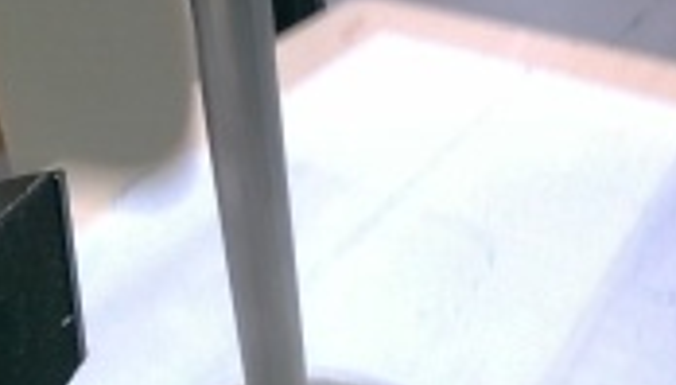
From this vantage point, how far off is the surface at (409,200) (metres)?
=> 0.479
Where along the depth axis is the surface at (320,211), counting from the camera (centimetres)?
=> 47.2
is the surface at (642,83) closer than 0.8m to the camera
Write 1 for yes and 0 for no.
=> 1
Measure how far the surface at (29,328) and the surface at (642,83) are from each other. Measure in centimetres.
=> 58.6
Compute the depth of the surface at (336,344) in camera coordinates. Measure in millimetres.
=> 386
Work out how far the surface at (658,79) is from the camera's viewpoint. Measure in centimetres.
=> 61.1
